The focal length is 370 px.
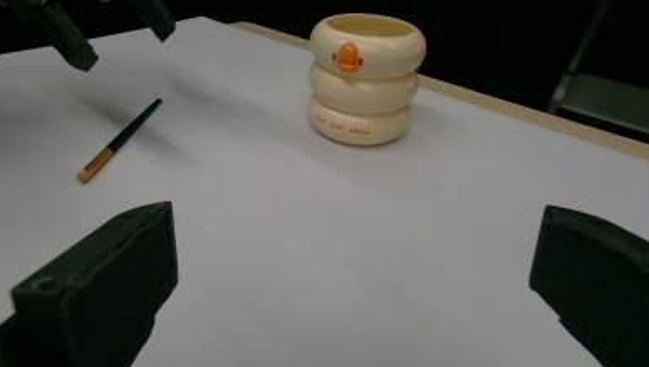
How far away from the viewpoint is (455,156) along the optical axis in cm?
33.9

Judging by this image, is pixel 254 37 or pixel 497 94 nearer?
pixel 254 37

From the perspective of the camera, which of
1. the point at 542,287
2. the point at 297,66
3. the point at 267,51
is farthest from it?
the point at 267,51

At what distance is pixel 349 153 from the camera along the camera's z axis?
13.26 inches

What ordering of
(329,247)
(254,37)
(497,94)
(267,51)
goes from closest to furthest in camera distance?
(329,247) < (267,51) < (254,37) < (497,94)

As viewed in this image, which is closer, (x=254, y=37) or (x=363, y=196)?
(x=363, y=196)

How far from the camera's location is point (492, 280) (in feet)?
0.748

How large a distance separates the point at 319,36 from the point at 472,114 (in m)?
0.202

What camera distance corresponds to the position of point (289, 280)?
22.1 cm

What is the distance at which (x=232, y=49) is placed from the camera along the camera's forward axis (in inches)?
21.62

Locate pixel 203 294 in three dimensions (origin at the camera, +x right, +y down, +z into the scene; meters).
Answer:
(-0.070, 0.065, 0.210)

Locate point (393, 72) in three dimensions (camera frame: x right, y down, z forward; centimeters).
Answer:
(5.7, -9.1, 30.2)

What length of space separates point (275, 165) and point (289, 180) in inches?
0.98

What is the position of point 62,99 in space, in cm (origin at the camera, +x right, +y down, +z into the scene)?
(-29.0, -9.3, 39.5)

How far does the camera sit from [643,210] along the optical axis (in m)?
0.289

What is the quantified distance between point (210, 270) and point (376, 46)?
20.8 cm

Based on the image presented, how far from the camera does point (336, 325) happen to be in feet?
0.651

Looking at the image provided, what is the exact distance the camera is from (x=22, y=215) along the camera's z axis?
253mm

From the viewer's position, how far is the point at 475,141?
0.363m

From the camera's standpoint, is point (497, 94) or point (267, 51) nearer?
point (267, 51)

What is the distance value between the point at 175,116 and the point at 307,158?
15.7 cm

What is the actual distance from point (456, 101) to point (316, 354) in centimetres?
35.3

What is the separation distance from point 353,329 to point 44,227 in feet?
0.721
